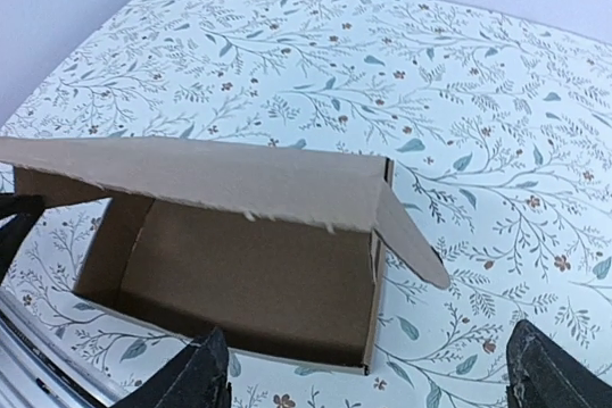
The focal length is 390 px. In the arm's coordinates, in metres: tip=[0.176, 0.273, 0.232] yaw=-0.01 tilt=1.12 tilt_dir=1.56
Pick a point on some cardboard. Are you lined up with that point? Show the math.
Cardboard: at (255, 241)
Going straight down, the gripper lands at: (369, 393)
Error right in the image ≈ -0.107 m
Error up in the image ≈ 0.141 m
Image right, in the arm's axes = (cos(yaw), sin(yaw)) = (cos(-0.01), sin(-0.01)) = (1.000, -0.010)
Image up, in the arm's axes = (-sin(yaw), cos(yaw)) = (0.010, 1.000)
Move = error right × image right + error up × image up = -0.107 × (1.000, -0.010) + 0.141 × (0.010, 1.000) = (-0.106, 0.142) m
Goal = tip + move = (0.176, 0.273) + (-0.106, 0.142) = (0.070, 0.415) m
Length of the move = √((-0.106)² + 0.142²) = 0.177 m
Lined up (within 0.02 m)? 0.177 ≥ 0.02, so no
